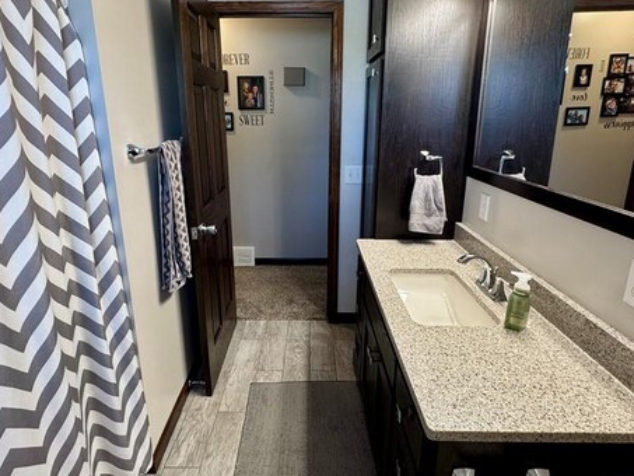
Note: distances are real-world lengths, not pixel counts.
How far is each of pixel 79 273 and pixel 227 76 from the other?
8.06 ft

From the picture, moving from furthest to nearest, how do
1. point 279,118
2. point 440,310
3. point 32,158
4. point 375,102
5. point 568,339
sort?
point 279,118
point 375,102
point 440,310
point 568,339
point 32,158

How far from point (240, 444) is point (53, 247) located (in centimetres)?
128

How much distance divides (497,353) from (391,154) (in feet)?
3.47

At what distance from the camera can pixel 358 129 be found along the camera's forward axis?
2.21 metres

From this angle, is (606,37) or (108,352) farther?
(108,352)

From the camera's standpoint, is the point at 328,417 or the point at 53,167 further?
the point at 328,417

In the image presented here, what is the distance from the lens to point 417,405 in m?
0.87

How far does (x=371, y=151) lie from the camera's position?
6.48 feet

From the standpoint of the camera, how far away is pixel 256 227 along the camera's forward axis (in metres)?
3.52

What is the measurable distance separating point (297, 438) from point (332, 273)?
1.06 m

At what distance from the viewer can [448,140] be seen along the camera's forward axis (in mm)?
1753

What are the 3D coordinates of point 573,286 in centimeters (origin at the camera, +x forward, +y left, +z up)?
(112, -77, -14)

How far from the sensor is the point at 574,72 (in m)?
1.08

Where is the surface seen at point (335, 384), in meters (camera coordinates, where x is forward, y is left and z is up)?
(2.12, -0.10, -0.82)

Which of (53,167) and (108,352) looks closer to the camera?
(53,167)

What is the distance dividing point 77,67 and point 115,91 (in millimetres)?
163

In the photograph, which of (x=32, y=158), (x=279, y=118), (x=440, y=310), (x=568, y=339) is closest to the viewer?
(x=32, y=158)

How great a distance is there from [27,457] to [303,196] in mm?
2756

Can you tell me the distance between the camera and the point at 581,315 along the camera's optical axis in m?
1.05

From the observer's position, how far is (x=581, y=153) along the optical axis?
107cm

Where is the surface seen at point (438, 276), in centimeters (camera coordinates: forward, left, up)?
(158, -52, -16)

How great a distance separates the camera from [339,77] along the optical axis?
6.82ft
